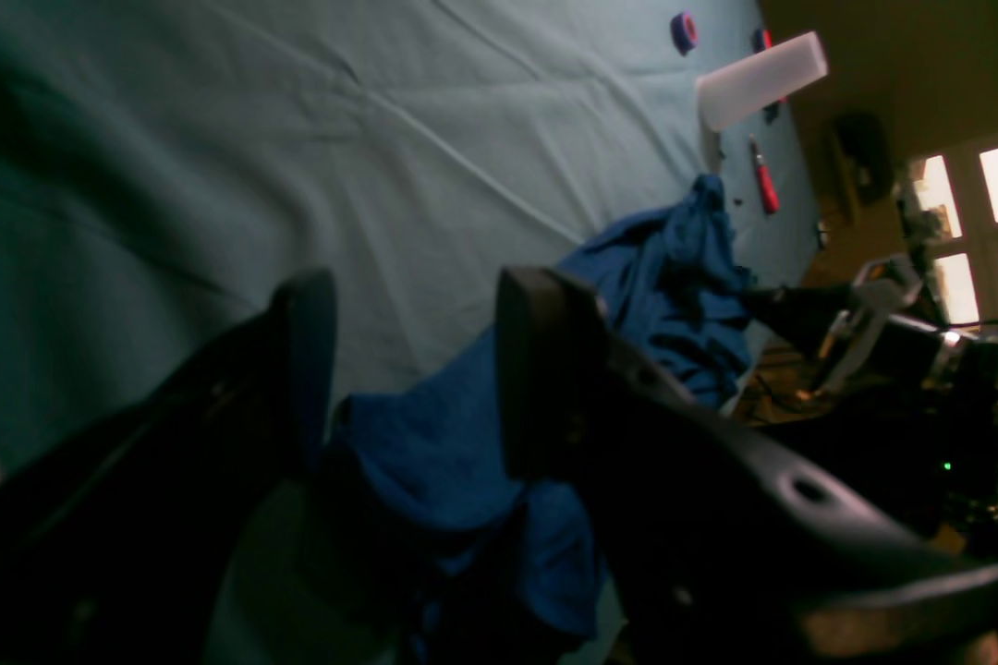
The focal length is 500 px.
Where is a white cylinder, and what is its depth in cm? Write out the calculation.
Pixel: (763, 77)
Endpoints: (751, 55), (770, 103)
Apparent size = √((770 - 751)² + (103 - 55)²) = 52 px
Physical size ≈ 7.0 cm
Depth = focal length · physical size / apparent size = 500 · 7.0 / 52 = 67.3 cm
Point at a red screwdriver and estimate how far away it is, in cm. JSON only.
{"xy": [760, 163], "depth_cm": 85.1}
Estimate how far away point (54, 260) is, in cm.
18.5
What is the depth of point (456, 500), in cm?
26.0
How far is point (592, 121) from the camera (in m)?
0.480
